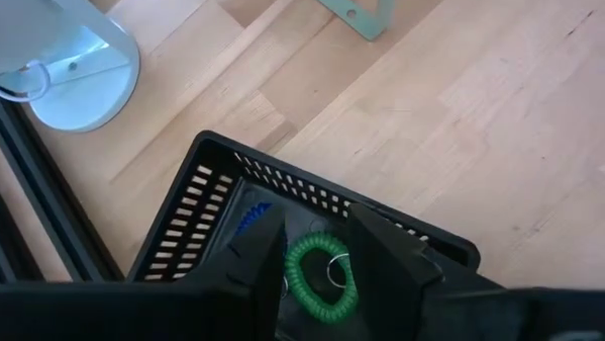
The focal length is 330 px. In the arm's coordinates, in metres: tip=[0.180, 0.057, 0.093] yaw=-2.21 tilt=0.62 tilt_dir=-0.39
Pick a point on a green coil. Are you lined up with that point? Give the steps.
Green coil: pixel (327, 312)
Where the gripper would land if lowered straight down: (329, 231)
Gap right in the picture ≈ -0.002 m
Gap up in the picture ≈ -0.048 m
Picture right, in the arm's axes = (cos(yaw), sin(yaw)) = (cos(-2.21), sin(-2.21)) = (-0.597, -0.803)
Picture up, in the arm's axes = (-sin(yaw), cos(yaw)) = (0.803, -0.597)
Move = gap right × picture right + gap up × picture up = -0.002 × (-0.597, -0.803) + (-0.048) × (0.803, -0.597) = (-0.037, 0.030) m
Target = tip + move = (0.180, 0.057) + (-0.037, 0.030) = (0.143, 0.087) m
Length of the move = √((-0.037)² + 0.030²) = 0.048 m
Lined up (within 0.02 m)? 0.048 ≥ 0.02, so no
